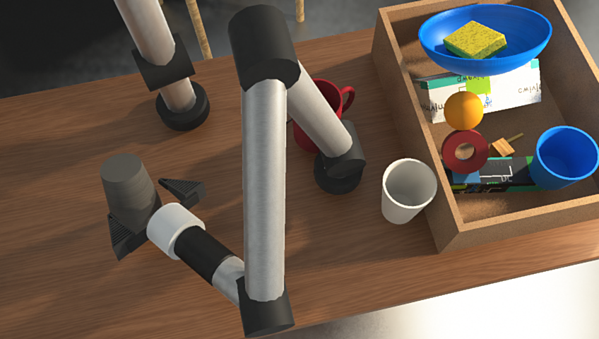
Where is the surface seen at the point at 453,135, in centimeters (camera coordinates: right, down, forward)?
(23.6, -5.2, 77.4)

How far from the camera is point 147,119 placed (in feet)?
2.98

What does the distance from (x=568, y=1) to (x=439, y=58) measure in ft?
4.64

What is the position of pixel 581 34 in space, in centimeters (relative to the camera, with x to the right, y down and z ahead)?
(100.6, -48.2, 179.5)

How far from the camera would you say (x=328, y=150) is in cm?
71.3

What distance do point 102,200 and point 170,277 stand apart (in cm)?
18.4

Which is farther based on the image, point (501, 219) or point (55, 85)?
point (55, 85)

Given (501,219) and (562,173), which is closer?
(501,219)

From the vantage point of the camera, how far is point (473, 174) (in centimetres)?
80.4

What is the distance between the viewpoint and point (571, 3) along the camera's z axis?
185.2 cm

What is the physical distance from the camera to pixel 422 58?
0.94 metres

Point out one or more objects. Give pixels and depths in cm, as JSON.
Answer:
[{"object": "sponge", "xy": [475, 42], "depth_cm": 79.1}, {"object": "block", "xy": [501, 149], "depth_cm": 83.1}]

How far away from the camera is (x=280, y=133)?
0.53m

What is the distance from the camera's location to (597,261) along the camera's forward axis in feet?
4.80

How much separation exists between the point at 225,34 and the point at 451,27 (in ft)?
3.68

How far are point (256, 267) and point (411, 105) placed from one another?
36.8 centimetres

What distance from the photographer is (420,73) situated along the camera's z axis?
93.1 centimetres

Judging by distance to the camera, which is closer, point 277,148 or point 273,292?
point 277,148
